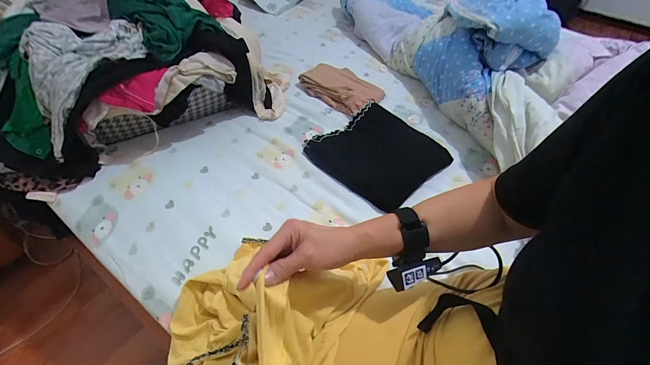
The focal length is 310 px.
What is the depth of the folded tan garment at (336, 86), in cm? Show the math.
Opposite edges: (314, 66), (380, 102)
Actual size ≈ 22.6 cm
Size in the image = √((380 - 314)² + (102 - 66)²) = 75 px
Depth = focal length × actual size / size in the image = 310 × 22.6 / 75 = 93.4 cm
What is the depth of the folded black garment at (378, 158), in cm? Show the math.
Opposite edges: (303, 147), (452, 161)
Actual size ≈ 36.7 cm
Size in the image = √((452 - 303)² + (161 - 147)²) = 150 px
Depth = focal length × actual size / size in the image = 310 × 36.7 / 150 = 75.8 cm
